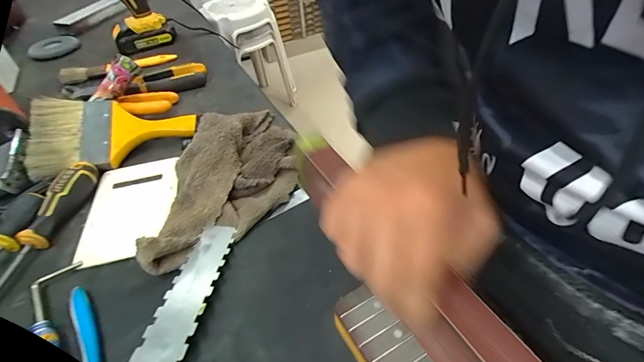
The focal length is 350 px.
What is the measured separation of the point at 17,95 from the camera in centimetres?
61.1

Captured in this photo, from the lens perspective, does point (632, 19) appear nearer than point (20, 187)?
Yes

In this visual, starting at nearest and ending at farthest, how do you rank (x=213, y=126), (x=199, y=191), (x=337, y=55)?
(x=337, y=55) → (x=199, y=191) → (x=213, y=126)

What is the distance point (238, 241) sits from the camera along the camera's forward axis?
33.2 centimetres

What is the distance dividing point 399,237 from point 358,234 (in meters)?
0.029

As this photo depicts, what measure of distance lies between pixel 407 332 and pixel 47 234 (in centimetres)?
35.8

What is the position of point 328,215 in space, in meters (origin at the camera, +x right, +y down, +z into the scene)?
(0.004, 0.024, 0.239)

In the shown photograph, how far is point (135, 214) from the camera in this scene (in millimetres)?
385

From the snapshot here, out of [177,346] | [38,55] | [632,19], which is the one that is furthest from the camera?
[38,55]

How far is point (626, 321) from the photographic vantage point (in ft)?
0.691

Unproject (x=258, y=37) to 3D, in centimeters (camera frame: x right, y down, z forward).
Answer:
(-28.5, -64.3, 155.0)

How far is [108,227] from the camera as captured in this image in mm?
368

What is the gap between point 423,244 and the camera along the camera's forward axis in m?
0.192

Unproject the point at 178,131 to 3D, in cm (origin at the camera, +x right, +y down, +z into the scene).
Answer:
(-18.7, -6.4, 45.4)

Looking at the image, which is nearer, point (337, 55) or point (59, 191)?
point (337, 55)

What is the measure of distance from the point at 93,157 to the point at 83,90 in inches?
8.21

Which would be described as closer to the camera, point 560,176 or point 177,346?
point 560,176

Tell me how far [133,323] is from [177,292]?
4.4 centimetres

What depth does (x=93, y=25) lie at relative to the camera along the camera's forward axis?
2.711 ft

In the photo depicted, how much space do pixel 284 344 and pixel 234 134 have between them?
0.228m

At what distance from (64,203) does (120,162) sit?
0.083m

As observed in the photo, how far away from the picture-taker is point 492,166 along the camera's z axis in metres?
0.247

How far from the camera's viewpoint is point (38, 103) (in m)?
0.434
